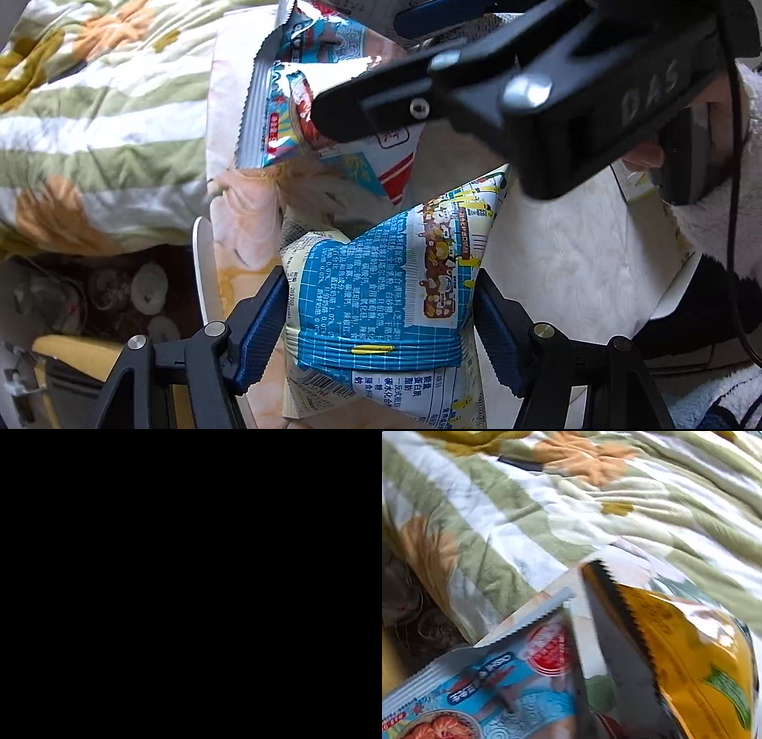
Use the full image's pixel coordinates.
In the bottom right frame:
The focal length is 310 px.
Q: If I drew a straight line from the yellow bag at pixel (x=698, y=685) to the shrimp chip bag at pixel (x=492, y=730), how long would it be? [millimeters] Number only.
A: 79
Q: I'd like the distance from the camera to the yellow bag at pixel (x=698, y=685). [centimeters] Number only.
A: 10.0
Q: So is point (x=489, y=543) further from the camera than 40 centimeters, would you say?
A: Yes.
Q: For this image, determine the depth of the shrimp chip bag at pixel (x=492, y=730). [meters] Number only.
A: 0.105
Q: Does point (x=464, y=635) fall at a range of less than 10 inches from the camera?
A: No.
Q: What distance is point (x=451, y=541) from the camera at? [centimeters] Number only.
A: 59.4
